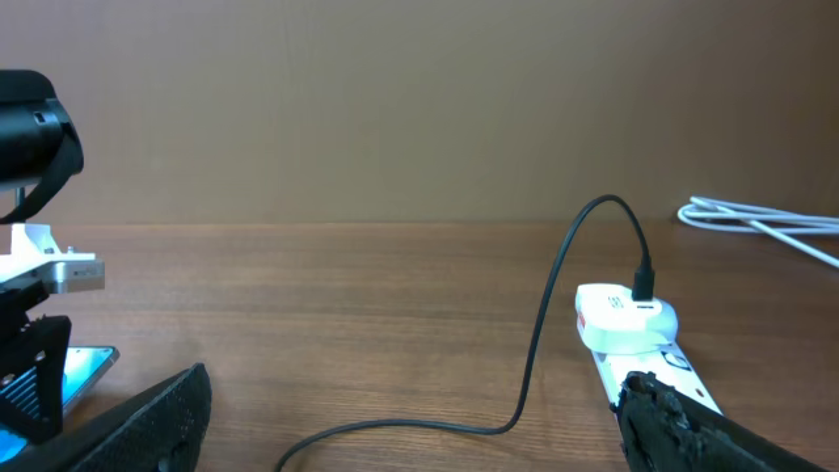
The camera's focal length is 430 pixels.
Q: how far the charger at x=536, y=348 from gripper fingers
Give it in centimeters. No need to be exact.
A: 28
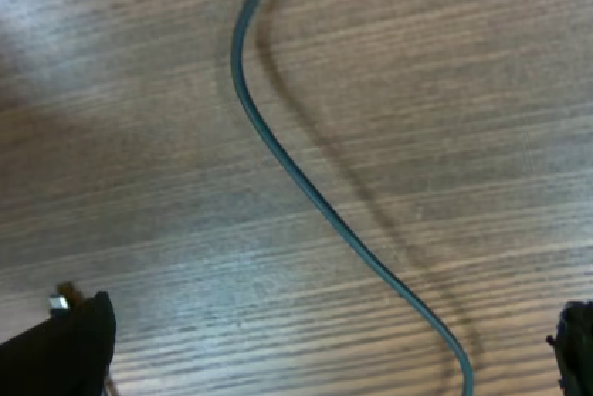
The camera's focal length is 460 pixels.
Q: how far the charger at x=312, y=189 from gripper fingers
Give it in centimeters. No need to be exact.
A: 7
